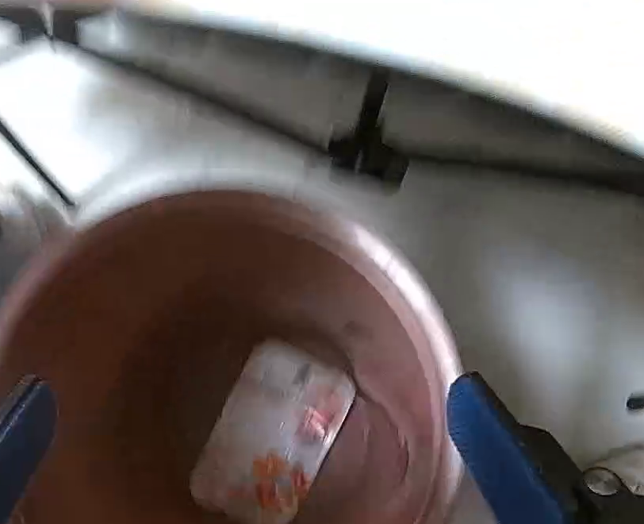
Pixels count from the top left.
How far apart are the spot at (343, 170) and the spot at (457, 75) in real space, point to point?
Answer:
approximately 208 millimetres
The spot at (343, 170) vs the spot at (576, 107), which is nearer the lens?
Answer:
the spot at (576, 107)
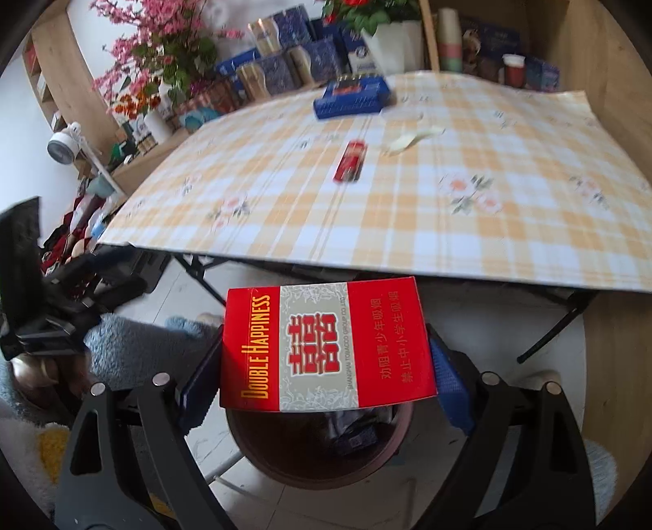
How far apart are the spot at (355, 104) and the spot at (272, 334) in real space, point to point?
Answer:
approximately 404 millimetres
The spot at (355, 104) vs the spot at (508, 253), which is nearer the lens?
Answer:
the spot at (508, 253)
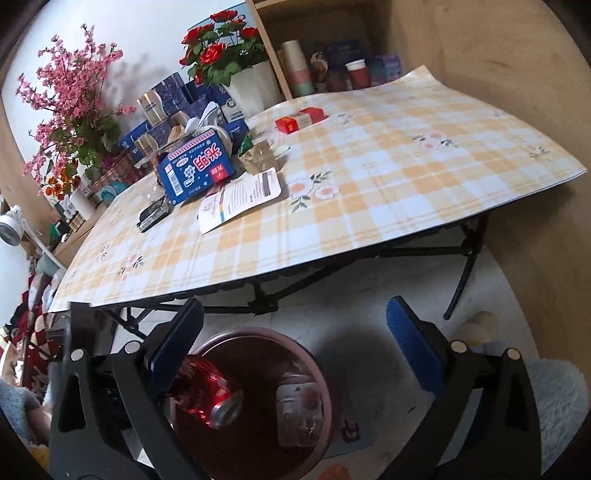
How far apart are the spot at (428, 229) and the spot at (215, 318) in real space, point to point?
Answer:
approximately 796 millimetres
The spot at (428, 229) vs the spot at (215, 318), which is nearer the lens?
Answer:
the spot at (428, 229)
